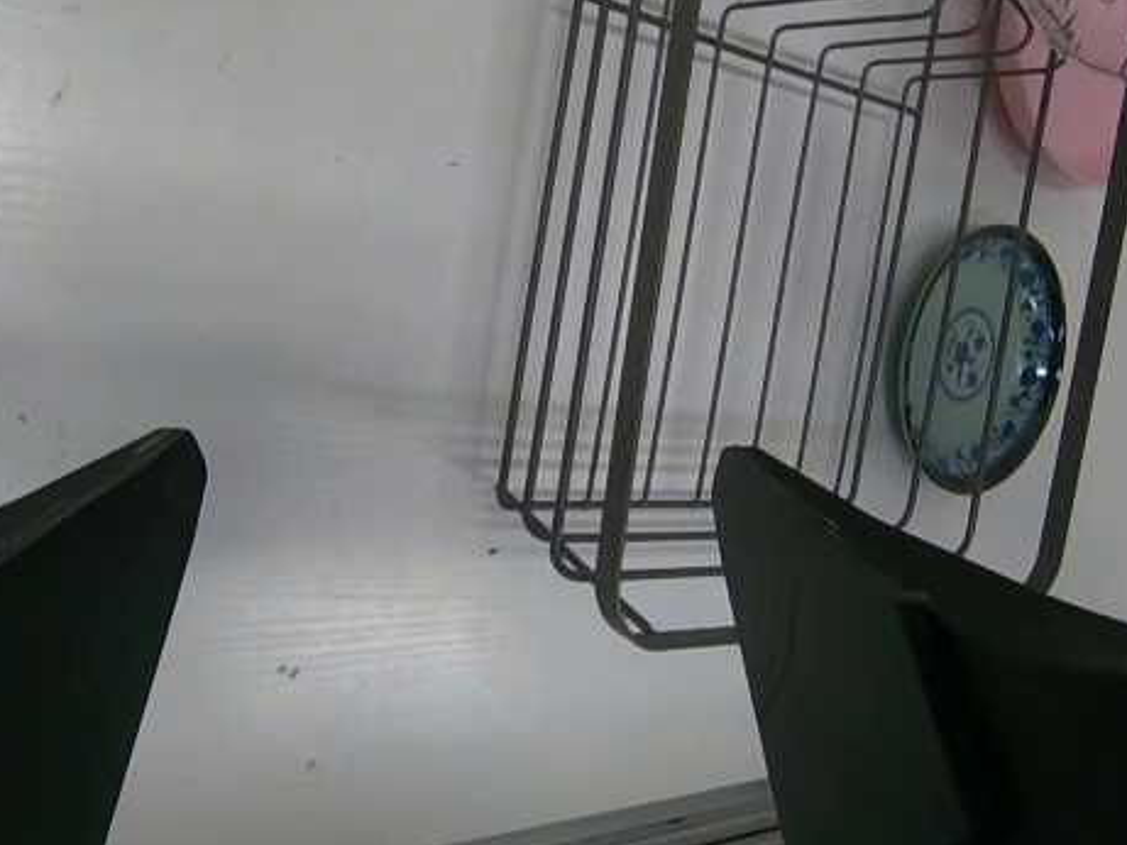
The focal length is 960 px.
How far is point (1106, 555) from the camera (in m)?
0.663
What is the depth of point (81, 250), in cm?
29.4
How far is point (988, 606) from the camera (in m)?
0.083
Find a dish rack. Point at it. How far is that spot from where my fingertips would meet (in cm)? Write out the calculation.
Where the fingertips would meet: pixel (452, 458), depth ≈ 14.9 cm
Dish rack: pixel (781, 140), depth ≈ 44.0 cm
Ahead = object depth − fingertip depth = 44.0 − 14.9 = 29.1 cm
Right of the fingertips ≈ 13.9 cm
Down from the fingertips ≈ -11.3 cm
Distance = √(ahead² + right² + down²) = √(29.1² + 13.9² + (-11.3)²) = 34.2 cm
